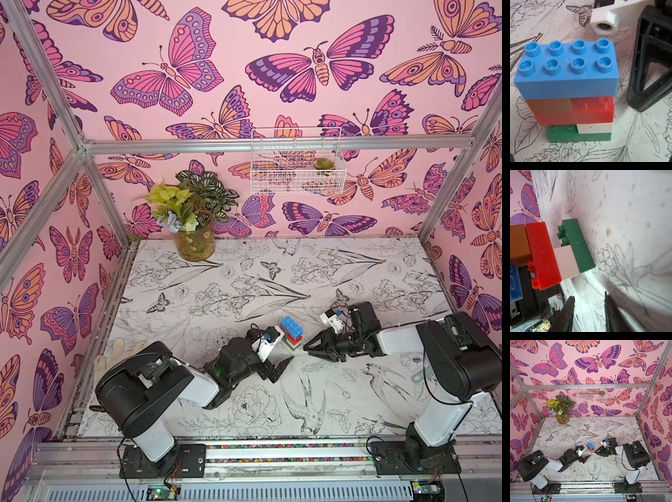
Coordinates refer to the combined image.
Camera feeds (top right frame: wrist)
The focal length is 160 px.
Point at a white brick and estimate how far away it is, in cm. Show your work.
Position in the image: (594, 127)
Opposite edges: (577, 129), (611, 127)
Span in pixels = √((611 − 577)² + (129 − 127)²) = 34 px
Actual span ≈ 3.1 cm
Depth = focal length × actual span / span in pixels = 160 × 3.1 / 34 = 14.6 cm
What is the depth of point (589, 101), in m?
0.113
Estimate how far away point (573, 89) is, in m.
0.100
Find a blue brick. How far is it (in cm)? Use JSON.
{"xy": [567, 71], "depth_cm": 9.6}
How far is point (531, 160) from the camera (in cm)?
15.6
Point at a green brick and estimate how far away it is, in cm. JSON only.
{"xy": [569, 136], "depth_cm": 15.4}
